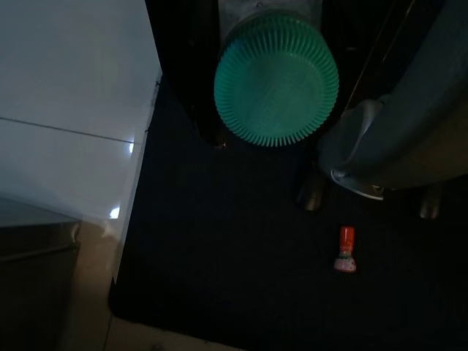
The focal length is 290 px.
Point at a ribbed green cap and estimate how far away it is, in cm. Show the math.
Pixel: (276, 80)
Endpoints: (247, 141), (307, 22)
Size in the image = sqrt((307 - 247)**2 + (141 - 22)**2) = 133 px
True size ~ 3.1 cm
Distance = focal length * true size / size in the image = 290 * 3.1 / 133 = 6.8 cm
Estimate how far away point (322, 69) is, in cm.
6.5
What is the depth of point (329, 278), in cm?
57.3
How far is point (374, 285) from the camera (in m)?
0.568
